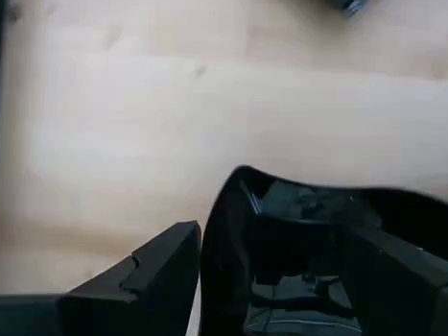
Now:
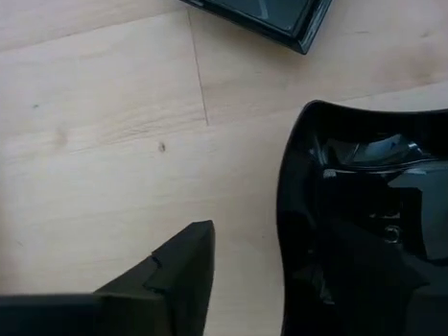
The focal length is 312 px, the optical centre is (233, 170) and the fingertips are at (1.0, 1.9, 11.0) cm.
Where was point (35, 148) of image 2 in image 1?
[85, 40]
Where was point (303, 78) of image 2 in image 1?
[340, 44]
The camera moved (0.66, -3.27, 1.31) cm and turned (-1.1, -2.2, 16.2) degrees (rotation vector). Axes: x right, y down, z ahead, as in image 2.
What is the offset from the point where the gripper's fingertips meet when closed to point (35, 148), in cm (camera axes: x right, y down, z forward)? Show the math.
Same point in image 1: (85, 40)
Lens distortion: small
Without the rotation = (85, 40) rotated by (1.1, 2.2, -16.2) degrees = (68, 80)
Disparity in y = 80 - 148 = -68 px
Pixels from centre = 80 - 170 = -90 px
Depth = (focal length · move down - pixels from centre · move ahead) / disparity = (312 · (-3.27) - (-90) · 1.31) / (-68) = (-1020.24 - (-117.9)) / (-68) = -902.34 / (-68) = 13.3 cm
Right of the camera = (x - centre x) · depth / focal length = (35 - 233) · 13.3 / 312 = -8.4 cm
Down from the camera = (y - centre y) · depth / focal length = (148 - 170) · 13.3 / 312 = -0.9 cm
From the fingertips = (right, down, depth) - fingertips = (-8.4, -0.9, 13.3) - (1.0, 1.9, 11.0) = (-9.4, -2.8, 2.3) cm
Would the fingertips close on that exact spot? no
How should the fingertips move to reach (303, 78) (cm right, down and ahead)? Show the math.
Same point in image 1: (340, 44)
Lens distortion: small
Without the rotation = (340, 44) rotated by (1.1, 2.2, -16.2) degrees = (313, 8)
Disparity in y = 8 - 78 = -70 px
Pixels from centre = 8 - 170 = -162 px
Depth = (focal length · move down - pixels from centre · move ahead) / disparity = (312 · (-3.27) - (-162) · 1.31) / (-70) = (-1020.24 - (-212.22)) / (-70) = -808.02 / (-70) = 11.5 cm
Right of the camera = (x - centre x) · depth / focal length = (303 - 233) · 11.5 / 312 = 2.6 cm
Down from the camera = (y - centre y) · depth / focal length = (78 - 170) · 11.5 / 312 = -3.4 cm
From the fingertips = (right, down, depth) - fingertips = (2.6, -3.4, 11.5) - (1.0, 1.9, 11.0) = (1.6, -5.3, 0.5) cm
Would the fingertips close on that exact spot? no
